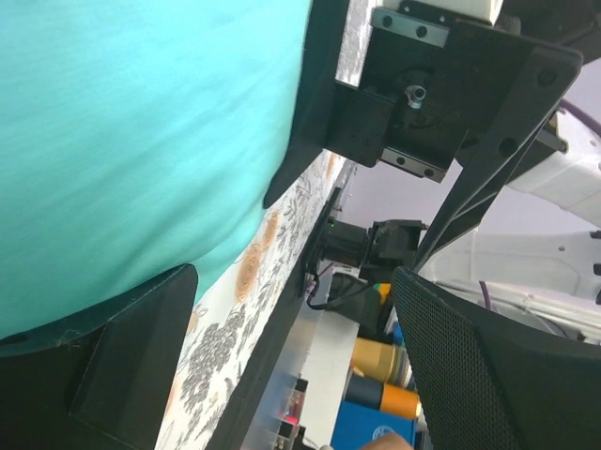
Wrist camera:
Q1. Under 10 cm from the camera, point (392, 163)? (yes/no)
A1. no

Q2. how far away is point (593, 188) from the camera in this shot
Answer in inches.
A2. 11.9 in

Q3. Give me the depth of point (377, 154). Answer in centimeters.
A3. 24.5 cm

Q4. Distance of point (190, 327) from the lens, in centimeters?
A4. 18.5 cm

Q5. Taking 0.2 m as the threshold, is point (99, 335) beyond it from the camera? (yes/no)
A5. no

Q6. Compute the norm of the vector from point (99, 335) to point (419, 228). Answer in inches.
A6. 18.5 in

